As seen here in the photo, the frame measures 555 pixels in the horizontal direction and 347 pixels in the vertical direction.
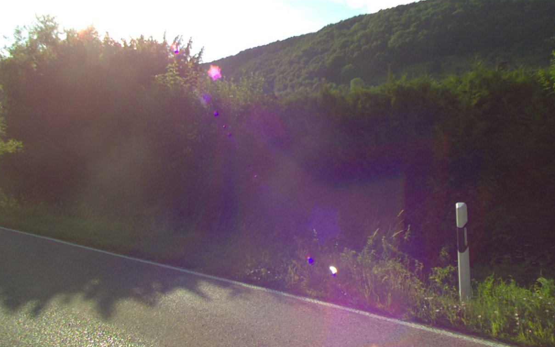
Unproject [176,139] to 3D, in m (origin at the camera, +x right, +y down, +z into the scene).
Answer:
(-2.82, -0.92, 12.52)

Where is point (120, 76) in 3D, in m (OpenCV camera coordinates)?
(-5.55, -3.35, 15.68)

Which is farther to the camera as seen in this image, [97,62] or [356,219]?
[97,62]

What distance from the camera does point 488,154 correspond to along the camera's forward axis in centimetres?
810

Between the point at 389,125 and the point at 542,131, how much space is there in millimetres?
2644

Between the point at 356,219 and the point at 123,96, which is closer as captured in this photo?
the point at 356,219

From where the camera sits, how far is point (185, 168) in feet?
41.7

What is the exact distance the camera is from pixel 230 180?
40.4 ft

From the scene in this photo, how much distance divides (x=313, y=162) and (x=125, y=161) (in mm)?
7130

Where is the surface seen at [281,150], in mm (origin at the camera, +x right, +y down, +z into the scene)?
(76, -547, 10989)

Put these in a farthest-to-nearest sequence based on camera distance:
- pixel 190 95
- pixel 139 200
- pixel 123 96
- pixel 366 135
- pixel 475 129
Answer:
pixel 123 96
pixel 139 200
pixel 190 95
pixel 366 135
pixel 475 129

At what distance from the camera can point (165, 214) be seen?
1389 cm

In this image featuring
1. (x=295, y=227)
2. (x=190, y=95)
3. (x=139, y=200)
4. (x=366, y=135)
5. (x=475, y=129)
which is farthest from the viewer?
(x=139, y=200)

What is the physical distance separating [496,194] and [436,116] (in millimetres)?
1780

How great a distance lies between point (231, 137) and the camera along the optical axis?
11.8 m

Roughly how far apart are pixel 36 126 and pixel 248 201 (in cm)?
858

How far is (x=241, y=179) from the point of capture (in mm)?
12348

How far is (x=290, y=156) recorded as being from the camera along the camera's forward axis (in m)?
11.1

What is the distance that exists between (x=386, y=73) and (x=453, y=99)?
1397 mm

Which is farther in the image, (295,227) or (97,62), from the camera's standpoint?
(97,62)

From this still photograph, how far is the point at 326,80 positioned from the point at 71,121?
418 inches

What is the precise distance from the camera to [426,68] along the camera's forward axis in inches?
358

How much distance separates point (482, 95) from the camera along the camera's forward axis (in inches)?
329
